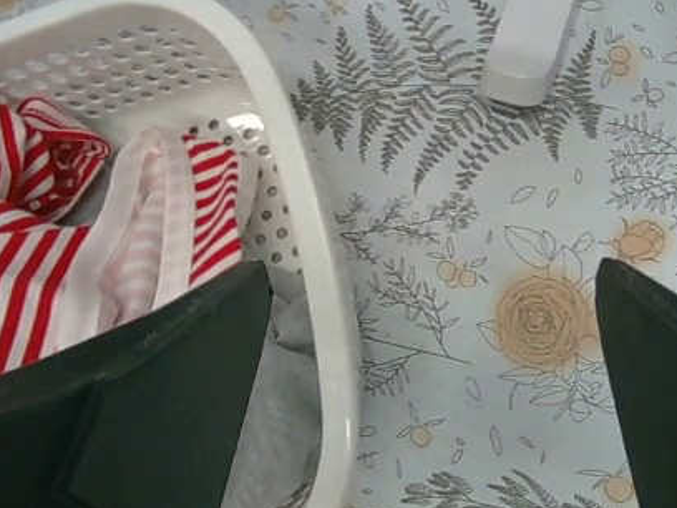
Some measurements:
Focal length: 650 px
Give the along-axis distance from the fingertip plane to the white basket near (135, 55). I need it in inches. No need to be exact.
About 6 inches.

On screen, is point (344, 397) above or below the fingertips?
In the image, point (344, 397) is below the fingertips.

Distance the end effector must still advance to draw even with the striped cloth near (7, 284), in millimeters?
44 millimeters forward.

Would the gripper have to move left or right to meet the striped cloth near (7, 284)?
Left, I think.

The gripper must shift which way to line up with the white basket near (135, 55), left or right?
I'm going with left.

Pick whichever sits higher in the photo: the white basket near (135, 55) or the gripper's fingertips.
The white basket near (135, 55) is higher in the photo.

